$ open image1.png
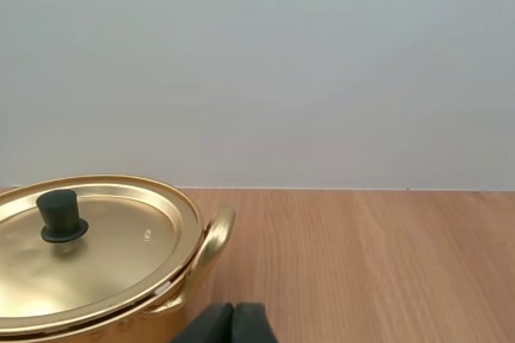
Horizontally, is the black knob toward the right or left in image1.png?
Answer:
left
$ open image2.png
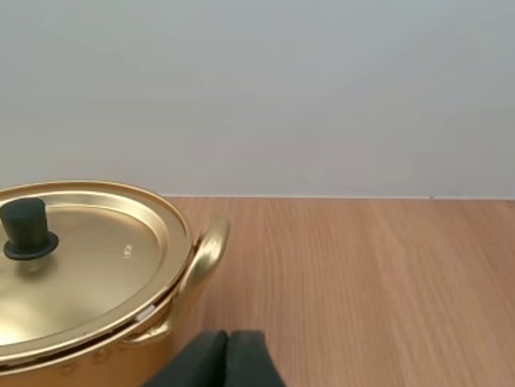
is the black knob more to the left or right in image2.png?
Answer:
left
